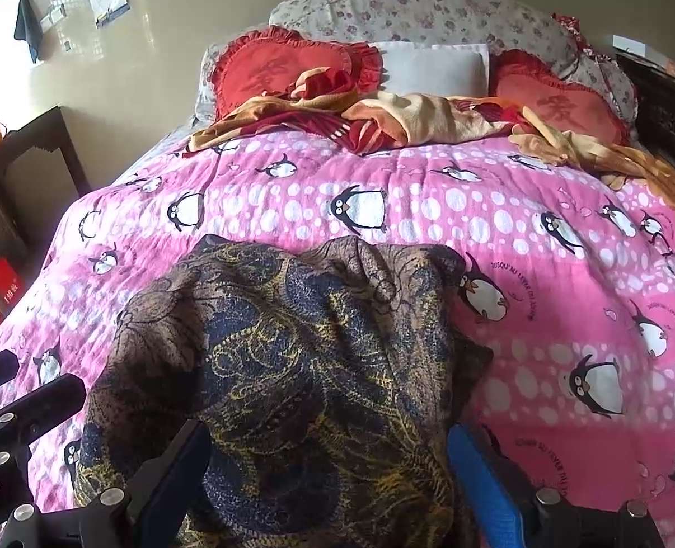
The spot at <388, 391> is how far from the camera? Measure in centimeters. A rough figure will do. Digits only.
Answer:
15
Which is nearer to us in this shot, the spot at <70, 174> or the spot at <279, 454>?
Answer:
spot at <279, 454>
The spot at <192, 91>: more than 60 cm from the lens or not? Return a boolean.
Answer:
true
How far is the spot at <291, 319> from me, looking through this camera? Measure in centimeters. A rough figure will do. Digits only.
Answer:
18
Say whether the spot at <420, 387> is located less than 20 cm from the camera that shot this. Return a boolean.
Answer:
true
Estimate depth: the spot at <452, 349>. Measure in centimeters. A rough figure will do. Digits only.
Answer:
15
